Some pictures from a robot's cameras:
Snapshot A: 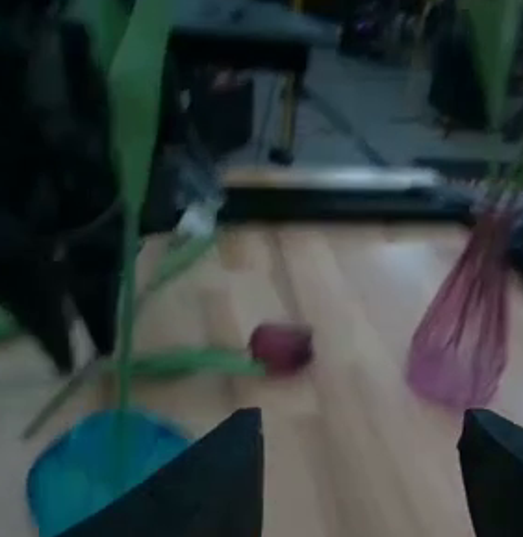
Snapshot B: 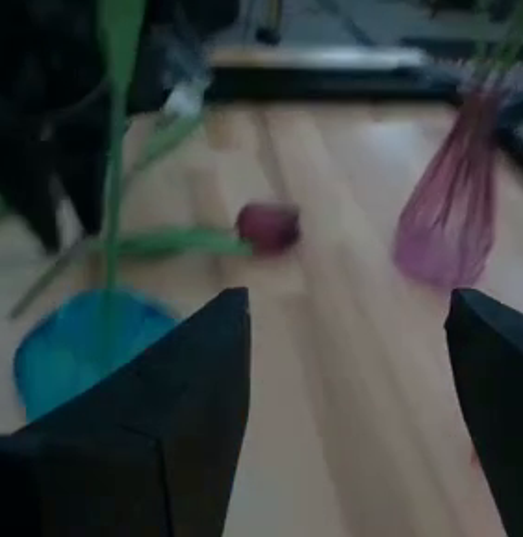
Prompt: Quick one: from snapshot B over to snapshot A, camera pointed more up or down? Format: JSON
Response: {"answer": "up"}

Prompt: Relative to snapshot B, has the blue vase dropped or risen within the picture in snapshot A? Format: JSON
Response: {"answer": "dropped"}

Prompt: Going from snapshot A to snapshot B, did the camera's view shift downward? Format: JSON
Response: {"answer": "yes"}

